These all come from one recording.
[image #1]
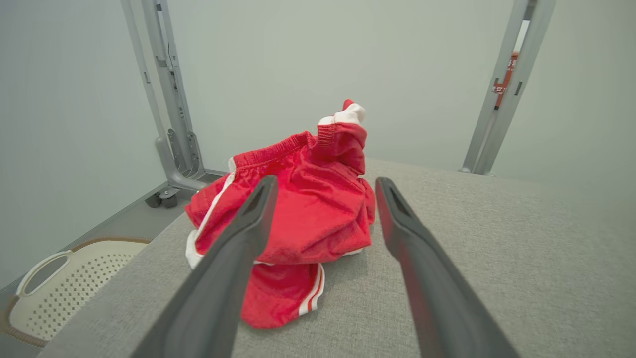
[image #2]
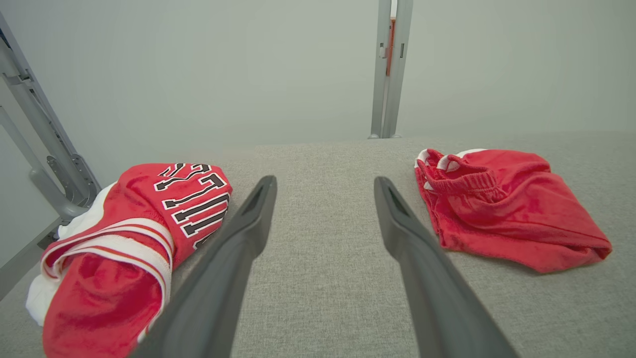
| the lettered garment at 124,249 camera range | 19.8 cm |
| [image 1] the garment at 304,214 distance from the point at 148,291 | 17.6 cm |
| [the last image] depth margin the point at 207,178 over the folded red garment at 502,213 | 5.8 cm |
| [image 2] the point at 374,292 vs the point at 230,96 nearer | The point at 374,292 |
